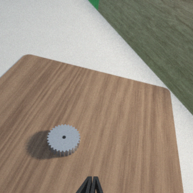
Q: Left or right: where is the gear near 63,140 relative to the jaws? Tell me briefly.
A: To reach the gear near 63,140, the hand has to go left.
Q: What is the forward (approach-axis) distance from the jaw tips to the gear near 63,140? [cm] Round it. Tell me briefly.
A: The along-axis distance from the fingertips to the gear near 63,140 works out to 15 centimeters.
